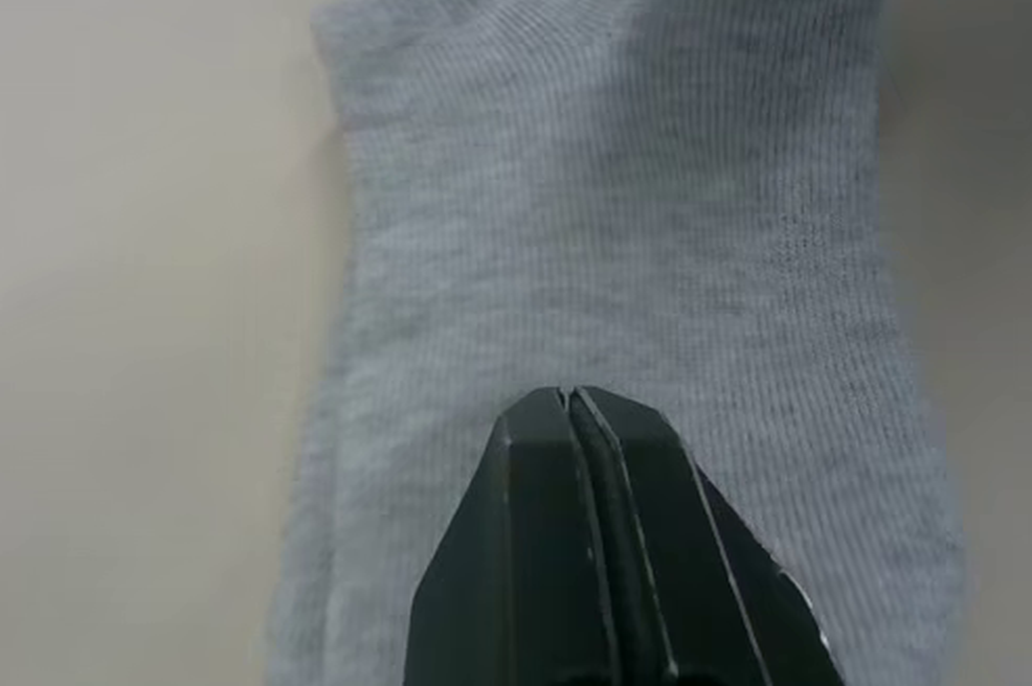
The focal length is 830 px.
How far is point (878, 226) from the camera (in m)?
0.104
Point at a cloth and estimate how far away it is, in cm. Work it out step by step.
Position in the image: (610, 116)
Opposite edges: (330, 367), (892, 305)
Size in the image = sqrt((892 - 330)**2 + (367 - 305)**2) = 565 px
True size ~ 7.2 cm
Distance from the camera = focal length * true size / size in the image = 830 * 7.2 / 565 = 10.6 cm
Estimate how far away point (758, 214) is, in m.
0.106
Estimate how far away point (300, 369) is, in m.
0.108
